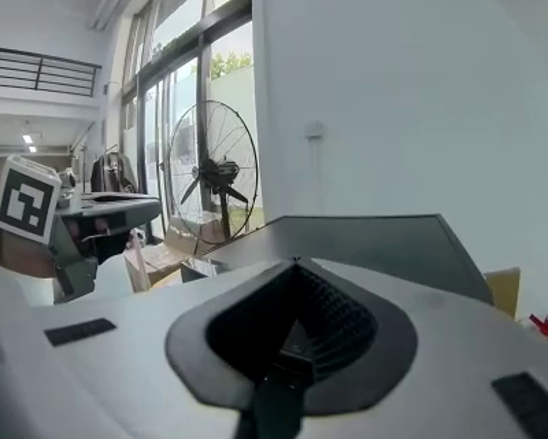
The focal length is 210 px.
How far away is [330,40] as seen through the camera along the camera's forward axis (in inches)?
31.71

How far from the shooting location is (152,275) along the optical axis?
1.227 meters

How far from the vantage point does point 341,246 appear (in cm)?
50.3

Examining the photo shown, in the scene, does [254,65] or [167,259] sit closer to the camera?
[254,65]

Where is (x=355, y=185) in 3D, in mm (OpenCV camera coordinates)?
(407, -156, 979)

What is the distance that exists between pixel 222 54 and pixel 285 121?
1364mm

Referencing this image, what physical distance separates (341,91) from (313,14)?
1.790 feet

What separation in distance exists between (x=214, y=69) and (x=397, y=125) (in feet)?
6.311

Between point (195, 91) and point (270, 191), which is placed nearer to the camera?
point (270, 191)

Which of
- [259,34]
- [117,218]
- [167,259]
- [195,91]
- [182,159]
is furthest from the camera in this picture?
[182,159]

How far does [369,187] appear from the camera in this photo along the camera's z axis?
94.4 cm

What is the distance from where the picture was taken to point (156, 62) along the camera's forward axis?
2.152 metres

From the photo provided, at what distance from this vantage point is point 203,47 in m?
1.658

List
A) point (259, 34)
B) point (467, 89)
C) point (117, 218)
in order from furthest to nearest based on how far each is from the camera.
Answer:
point (259, 34)
point (467, 89)
point (117, 218)

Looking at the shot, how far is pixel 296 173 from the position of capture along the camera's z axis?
45.21 inches

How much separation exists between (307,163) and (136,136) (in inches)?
124.45

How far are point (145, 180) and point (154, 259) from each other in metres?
2.071

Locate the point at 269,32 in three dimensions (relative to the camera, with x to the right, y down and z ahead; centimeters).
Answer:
(-6.7, -117.9, 98.0)

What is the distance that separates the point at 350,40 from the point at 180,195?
235.4 cm

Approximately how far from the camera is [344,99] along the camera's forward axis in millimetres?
880

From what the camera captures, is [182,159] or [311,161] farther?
[182,159]

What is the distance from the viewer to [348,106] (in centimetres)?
87.9

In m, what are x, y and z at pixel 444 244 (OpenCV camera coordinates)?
(0.367, 0.079, 0.381)
